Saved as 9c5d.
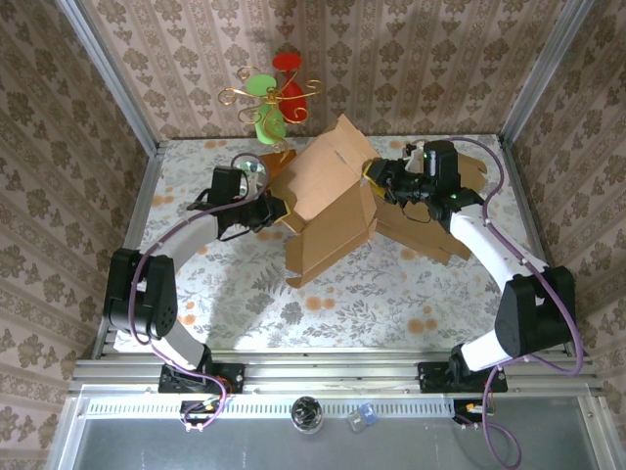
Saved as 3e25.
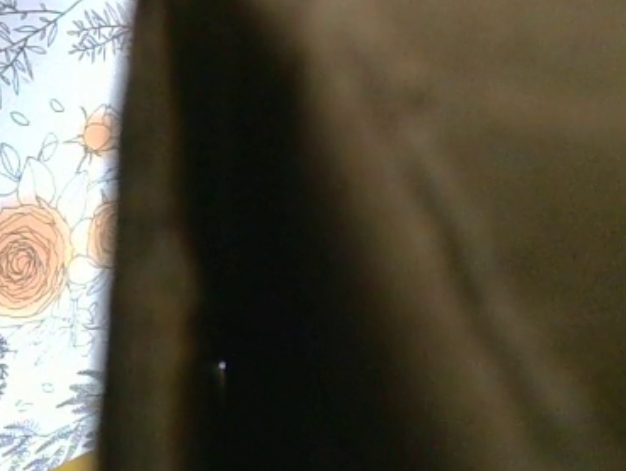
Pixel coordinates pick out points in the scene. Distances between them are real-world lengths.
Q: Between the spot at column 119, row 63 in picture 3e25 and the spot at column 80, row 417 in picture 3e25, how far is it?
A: 133 millimetres.
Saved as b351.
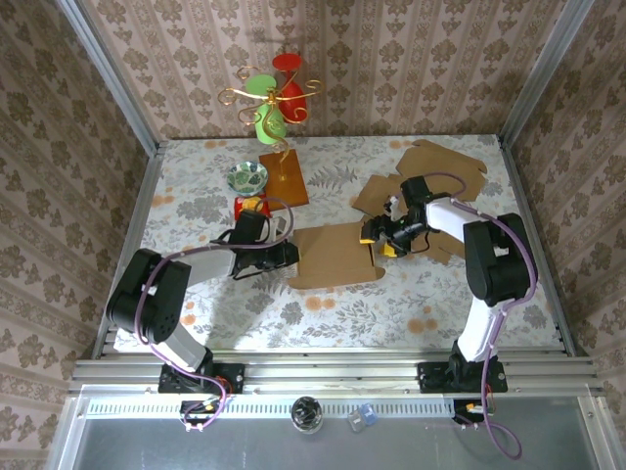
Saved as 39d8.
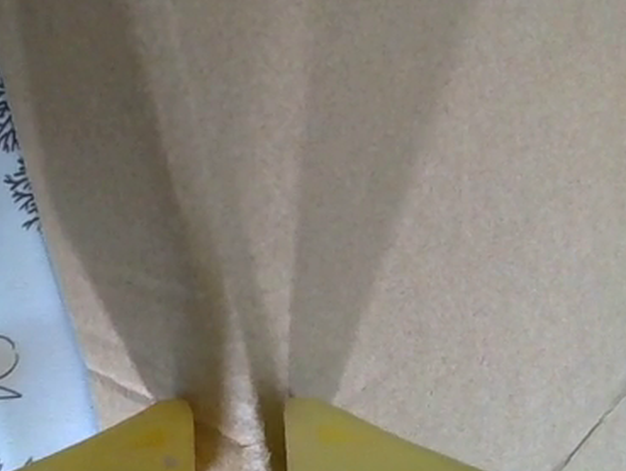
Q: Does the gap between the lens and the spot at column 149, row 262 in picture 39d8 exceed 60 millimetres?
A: Yep.
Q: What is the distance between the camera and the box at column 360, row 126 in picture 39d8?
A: 97 millimetres.
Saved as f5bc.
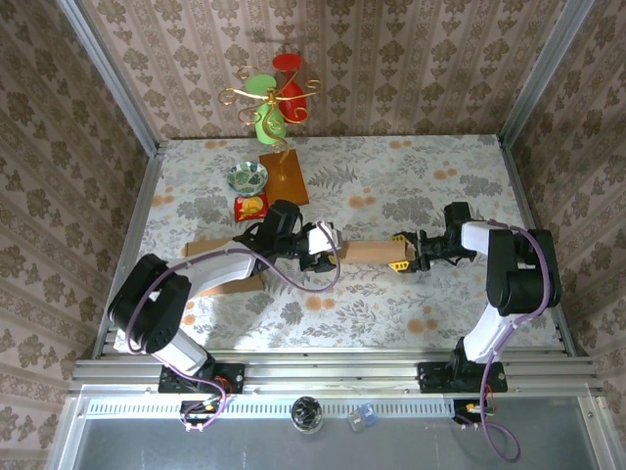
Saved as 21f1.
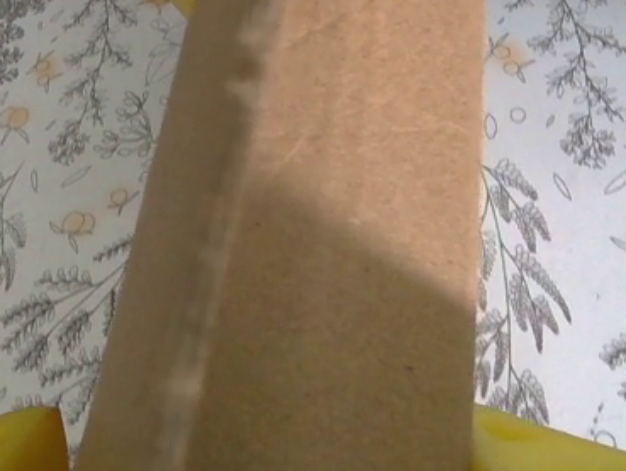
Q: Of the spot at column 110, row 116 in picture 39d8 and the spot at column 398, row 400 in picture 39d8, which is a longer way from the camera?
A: The spot at column 398, row 400 in picture 39d8.
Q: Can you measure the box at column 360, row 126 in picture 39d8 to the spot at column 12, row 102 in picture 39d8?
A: 53 millimetres.
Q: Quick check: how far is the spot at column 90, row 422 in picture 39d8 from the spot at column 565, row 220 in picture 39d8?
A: 106 millimetres.
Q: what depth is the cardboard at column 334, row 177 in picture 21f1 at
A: 82 millimetres.
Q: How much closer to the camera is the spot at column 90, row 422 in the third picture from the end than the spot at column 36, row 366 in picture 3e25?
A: 107 millimetres.
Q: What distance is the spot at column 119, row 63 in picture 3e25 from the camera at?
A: 241 millimetres.
